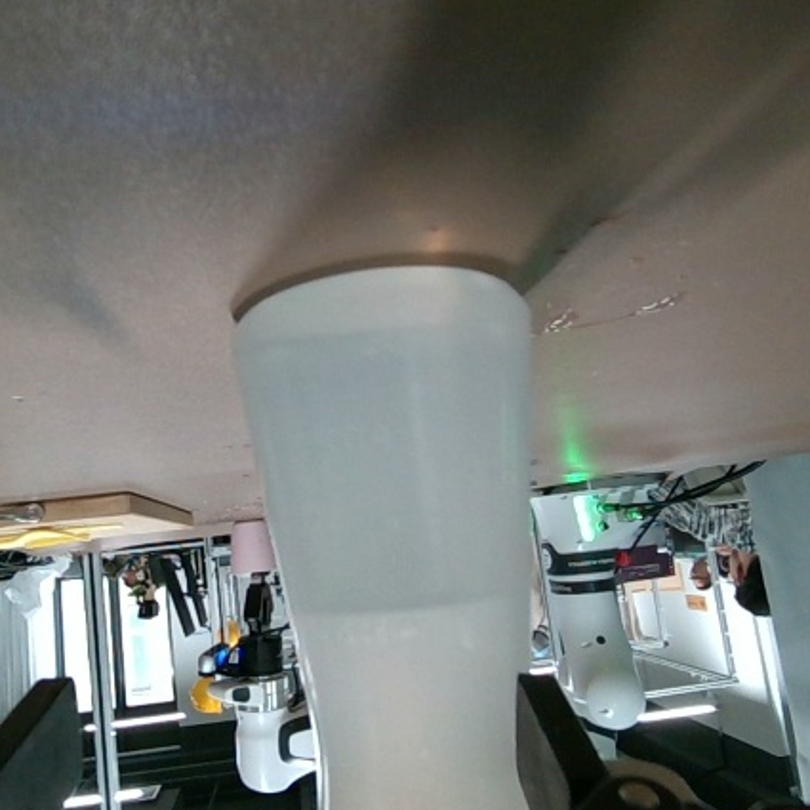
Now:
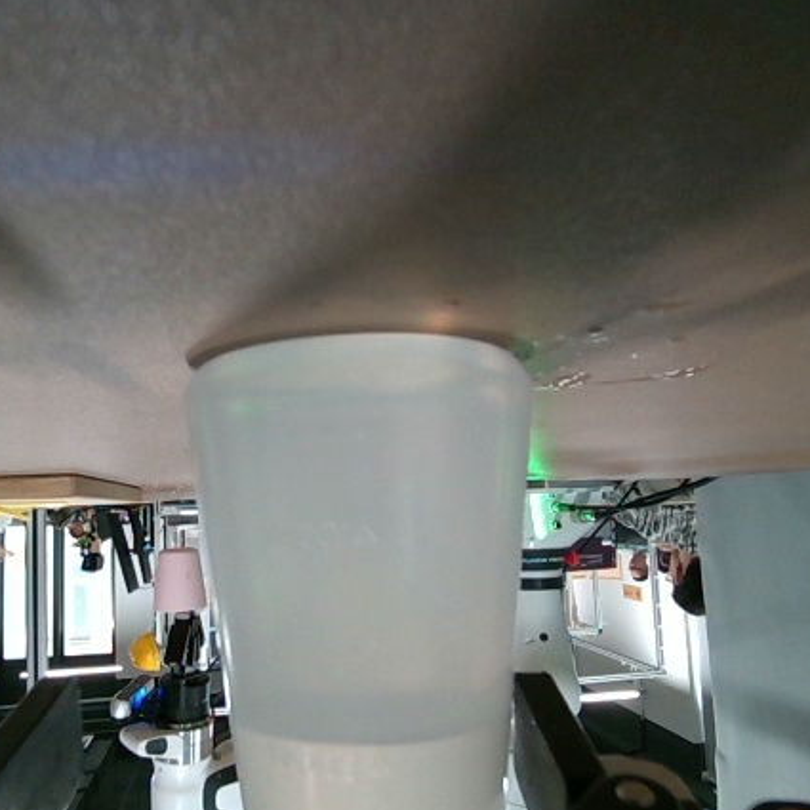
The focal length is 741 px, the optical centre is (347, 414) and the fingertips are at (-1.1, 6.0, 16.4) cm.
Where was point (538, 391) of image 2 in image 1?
[538, 342]
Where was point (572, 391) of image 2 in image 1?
[569, 338]
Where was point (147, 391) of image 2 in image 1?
[192, 365]
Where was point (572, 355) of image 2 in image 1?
[556, 289]
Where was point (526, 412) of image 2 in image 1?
[525, 347]
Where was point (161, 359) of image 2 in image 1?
[204, 316]
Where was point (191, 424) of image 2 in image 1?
[239, 378]
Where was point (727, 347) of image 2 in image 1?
[689, 267]
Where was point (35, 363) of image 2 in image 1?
[80, 345]
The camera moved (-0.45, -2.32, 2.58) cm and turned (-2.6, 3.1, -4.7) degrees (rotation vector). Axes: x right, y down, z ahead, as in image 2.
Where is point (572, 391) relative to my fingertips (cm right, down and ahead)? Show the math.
Match in image 1: (569, 338)
Lens distortion: small
Corrected for the turn = (569, 338) rotated by (2.6, -3.1, 4.7) degrees = (534, 322)
Parallax in y = 322 - 391 = -69 px
Pixels from centre = 322 - 414 = -92 px
Depth = (focal length * move down - pixels from centre * move ahead) / parallax = (741 * (-2.32) - (-92) * 2.58) / (-69) = (-1719.12 - (-237.36)) / (-69) = -1481.76 / (-69) = 21.5 cm
Right of the camera = (x - centre x) * depth / focal length = (572 - 347) * 21.5 / 741 = 6.5 cm
Down from the camera = (y - centre y) * depth / focal length = (391 - 414) * 21.5 / 741 = -0.7 cm
From the fingertips = (right, down, depth) - fingertips = (6.5, -0.7, 21.5) - (-1.1, 6.0, 16.4) = (7.6, -6.7, 5.1) cm
Would closing now pinch that exact spot? no
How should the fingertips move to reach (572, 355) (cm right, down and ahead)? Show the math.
Match in image 1: (556, 289)
Lens distortion: small
Corrected for the turn = (556, 289) rotated by (2.6, -3.1, 4.7) degrees = (526, 272)
Parallax in y = 272 - 355 = -83 px
Pixels from centre = 272 - 414 = -142 px
Depth = (focal length * move down - pixels from centre * move ahead) / parallax = (741 * (-2.32) - (-142) * 2.58) / (-83) = (-1719.12 - (-366.36)) / (-83) = -1352.76 / (-83) = 16.3 cm
Right of the camera = (x - centre x) * depth / focal length = (572 - 347) * 16.3 / 741 = 4.9 cm
Down from the camera = (y - centre y) * depth / focal length = (355 - 414) * 16.3 / 741 = -1.3 cm
From the fingertips = (right, down, depth) - fingertips = (4.9, -1.3, 16.3) - (-1.1, 6.0, 16.4) = (6.0, -7.3, -0.1) cm
Would closing now pinch that exact spot? no
